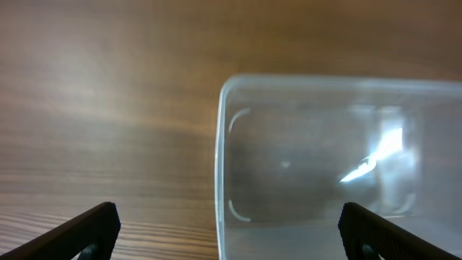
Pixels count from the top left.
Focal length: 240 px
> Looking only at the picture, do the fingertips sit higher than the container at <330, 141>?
No.
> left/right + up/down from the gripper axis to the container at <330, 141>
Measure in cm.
13.7 cm right, then 8.2 cm down.
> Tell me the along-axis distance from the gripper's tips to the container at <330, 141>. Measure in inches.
8.3 in.
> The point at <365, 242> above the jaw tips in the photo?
No.
